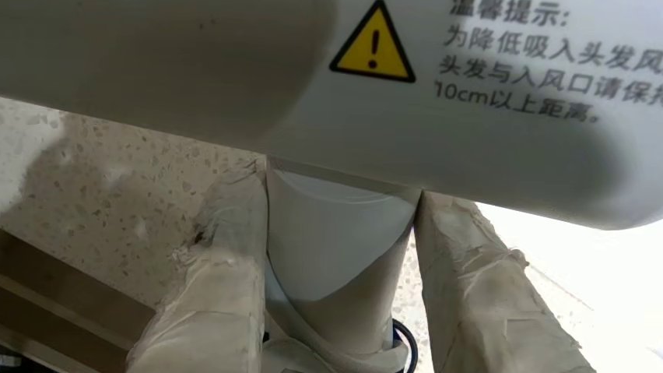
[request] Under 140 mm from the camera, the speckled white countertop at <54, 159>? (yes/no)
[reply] no
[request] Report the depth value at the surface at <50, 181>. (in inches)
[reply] Around 10 in.
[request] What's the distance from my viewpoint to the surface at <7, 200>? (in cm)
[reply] It's roughly 24 cm from the lens.
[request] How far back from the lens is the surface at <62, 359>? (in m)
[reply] That's 0.64 m.
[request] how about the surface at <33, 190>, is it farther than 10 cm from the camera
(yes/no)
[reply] yes
